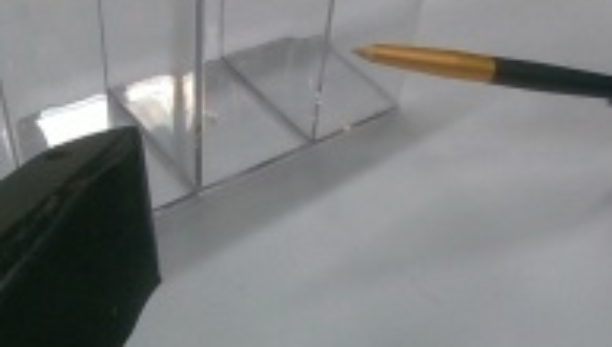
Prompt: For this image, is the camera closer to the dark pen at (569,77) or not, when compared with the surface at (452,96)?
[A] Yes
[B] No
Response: [A]

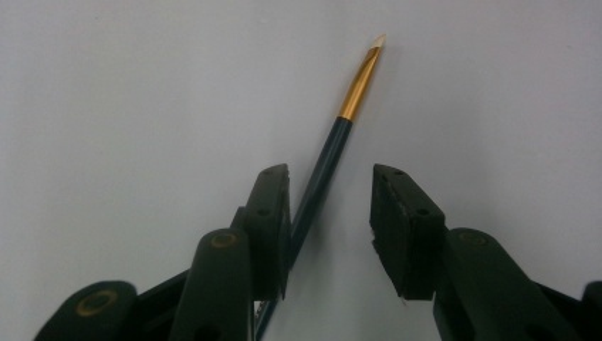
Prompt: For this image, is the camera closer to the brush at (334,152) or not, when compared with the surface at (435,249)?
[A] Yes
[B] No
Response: [B]

